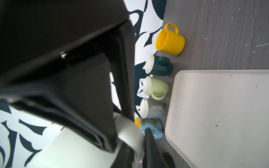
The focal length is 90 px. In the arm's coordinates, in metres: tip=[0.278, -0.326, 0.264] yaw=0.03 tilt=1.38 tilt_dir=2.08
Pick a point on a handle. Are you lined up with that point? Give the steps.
Handle: at (131, 135)
Spot straight below the gripper: (262, 139)
Offset right in the image ≈ 0.020 m, after correcting for the viewing angle (in raw pixels, the point is left of the landing spot)
Offset up in the image ≈ -0.003 m
Image right, in the arm's axes = (cos(yaw), sin(yaw)) = (cos(0.03), sin(0.03)) = (1.000, 0.030)
Image up, in the arm's axes = (-sin(yaw), cos(yaw)) = (-0.030, 1.000)
Move = offset right · image right + offset up · image up = 0.020 · (1.000, 0.030) + (-0.003) · (-0.030, 1.000) = (0.020, -0.002) m
Target = tip + move = (0.278, -0.326) + (0.020, -0.002) = (0.298, -0.328) m
Distance to move = √(0.020² + (-0.002)²) = 0.02010 m
Lined up (within 0.02 m)? 0.02010 ≥ 0.02, so no
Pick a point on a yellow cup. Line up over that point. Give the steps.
Yellow cup: at (170, 41)
Spot straight below the gripper: (262, 139)
Offset right in the image ≈ -0.059 m
Offset up in the image ≈ 0.311 m
Image right, in the arm's axes = (cos(yaw), sin(yaw)) = (cos(0.03), sin(0.03)) = (1.000, 0.030)
Image up, in the arm's axes = (-sin(yaw), cos(yaw)) = (-0.030, 1.000)
Move = offset right · image right + offset up · image up = -0.059 · (1.000, 0.030) + 0.311 · (-0.030, 1.000) = (-0.068, 0.309) m
Target = tip + move = (0.278, -0.326) + (-0.068, 0.309) = (0.210, -0.017) m
Distance to move = √((-0.068)² + 0.309²) = 0.316 m
Lined up before the move (within 0.02 m)? 0.316 ≥ 0.02, so no
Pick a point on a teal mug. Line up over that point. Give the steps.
Teal mug: at (158, 68)
Spot straight below the gripper: (262, 139)
Offset right in the image ≈ -0.147 m
Offset up in the image ≈ 0.254 m
Image right, in the arm's axes = (cos(yaw), sin(yaw)) = (cos(0.03), sin(0.03)) = (1.000, 0.030)
Image up, in the arm's axes = (-sin(yaw), cos(yaw)) = (-0.030, 1.000)
Move = offset right · image right + offset up · image up = -0.147 · (1.000, 0.030) + 0.254 · (-0.030, 1.000) = (-0.155, 0.250) m
Target = tip + move = (0.278, -0.326) + (-0.155, 0.250) = (0.123, -0.076) m
Distance to move = √((-0.155)² + 0.250²) = 0.294 m
Lined up before the move (within 0.02 m)? 0.294 ≥ 0.02, so no
